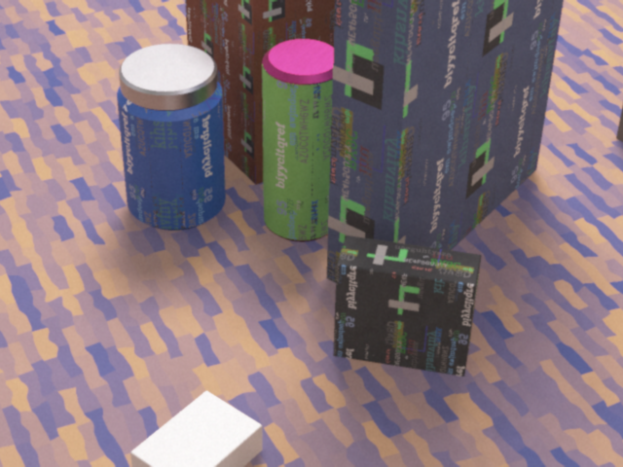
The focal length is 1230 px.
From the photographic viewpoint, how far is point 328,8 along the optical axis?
2.791 feet

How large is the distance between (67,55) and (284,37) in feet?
0.905

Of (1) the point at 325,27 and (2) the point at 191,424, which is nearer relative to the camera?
(2) the point at 191,424

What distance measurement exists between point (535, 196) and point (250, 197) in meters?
0.209

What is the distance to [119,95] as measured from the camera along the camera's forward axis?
81.8cm

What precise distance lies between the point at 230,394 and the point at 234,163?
0.238 metres

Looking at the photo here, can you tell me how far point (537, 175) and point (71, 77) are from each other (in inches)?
15.31

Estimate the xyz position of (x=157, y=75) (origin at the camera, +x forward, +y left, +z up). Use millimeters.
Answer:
(804, 100, 103)

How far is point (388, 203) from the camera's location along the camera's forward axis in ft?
2.460

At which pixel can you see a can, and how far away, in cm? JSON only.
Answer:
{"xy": [297, 138], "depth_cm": 79.5}

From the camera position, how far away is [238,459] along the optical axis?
68.5cm

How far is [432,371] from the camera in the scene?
0.754 meters

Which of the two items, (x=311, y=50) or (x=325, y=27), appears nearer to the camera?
(x=311, y=50)

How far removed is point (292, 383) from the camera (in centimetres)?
74.6

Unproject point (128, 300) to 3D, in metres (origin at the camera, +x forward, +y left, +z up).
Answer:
(0.803, 0.118, -0.043)

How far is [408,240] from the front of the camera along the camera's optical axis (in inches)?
30.78

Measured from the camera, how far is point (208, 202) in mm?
852
